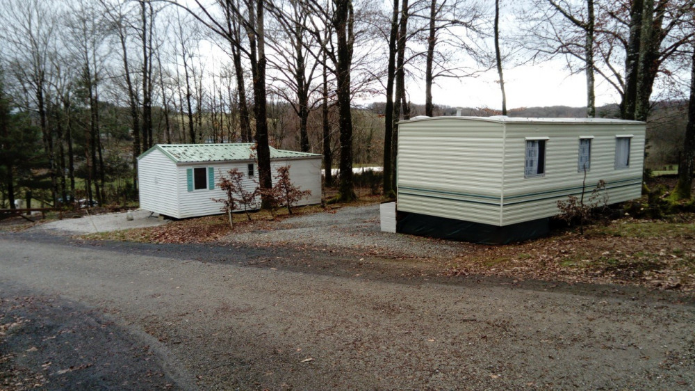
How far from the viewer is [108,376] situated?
4184 millimetres

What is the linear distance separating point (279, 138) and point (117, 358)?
28852 mm

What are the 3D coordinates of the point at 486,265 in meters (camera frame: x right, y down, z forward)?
(2.34, 1.18, 7.70)

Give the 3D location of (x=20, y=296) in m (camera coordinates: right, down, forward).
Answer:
(-5.14, 1.59, 7.18)

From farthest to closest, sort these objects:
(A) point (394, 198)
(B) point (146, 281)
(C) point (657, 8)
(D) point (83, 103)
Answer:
1. (D) point (83, 103)
2. (A) point (394, 198)
3. (C) point (657, 8)
4. (B) point (146, 281)

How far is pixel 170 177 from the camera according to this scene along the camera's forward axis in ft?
55.1

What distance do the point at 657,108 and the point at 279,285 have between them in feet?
64.7

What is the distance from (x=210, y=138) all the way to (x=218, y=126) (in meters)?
1.47

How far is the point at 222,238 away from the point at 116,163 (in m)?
24.0

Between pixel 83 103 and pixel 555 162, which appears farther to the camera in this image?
pixel 83 103

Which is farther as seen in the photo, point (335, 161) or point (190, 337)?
point (335, 161)

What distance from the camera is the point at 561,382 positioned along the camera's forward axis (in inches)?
148

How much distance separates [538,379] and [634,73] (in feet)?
39.8

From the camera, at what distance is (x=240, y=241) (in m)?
11.1

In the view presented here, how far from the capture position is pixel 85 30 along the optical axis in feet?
85.7

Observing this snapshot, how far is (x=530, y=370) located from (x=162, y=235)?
11339mm

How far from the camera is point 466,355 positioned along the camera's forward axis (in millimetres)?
4340

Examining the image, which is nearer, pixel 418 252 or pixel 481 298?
pixel 481 298

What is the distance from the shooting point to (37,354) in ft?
15.7

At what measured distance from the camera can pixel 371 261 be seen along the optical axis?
8438 mm

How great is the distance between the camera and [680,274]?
623cm

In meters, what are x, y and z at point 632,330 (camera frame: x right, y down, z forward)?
(2.94, 1.39, 4.71)

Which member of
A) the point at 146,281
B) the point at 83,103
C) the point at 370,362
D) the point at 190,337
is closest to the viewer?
the point at 370,362
